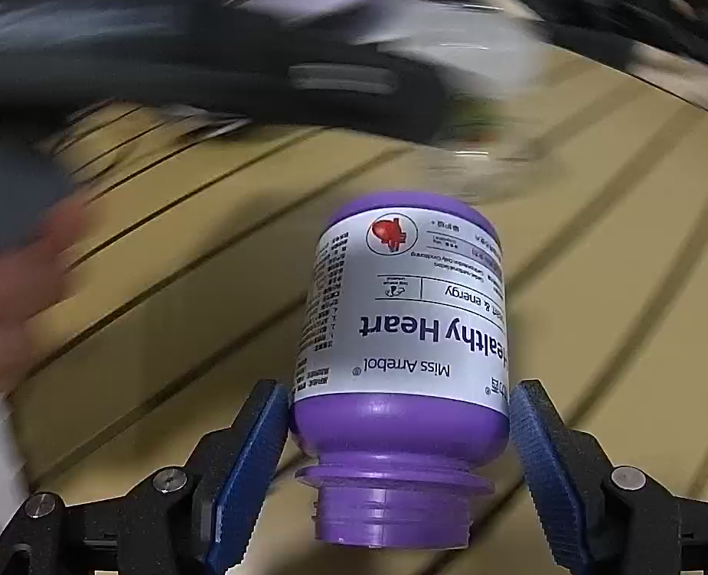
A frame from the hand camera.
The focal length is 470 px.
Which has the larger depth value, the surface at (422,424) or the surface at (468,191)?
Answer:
the surface at (468,191)
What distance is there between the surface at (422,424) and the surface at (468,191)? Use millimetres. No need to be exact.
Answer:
175 mm
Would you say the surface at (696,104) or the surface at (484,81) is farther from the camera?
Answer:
the surface at (696,104)
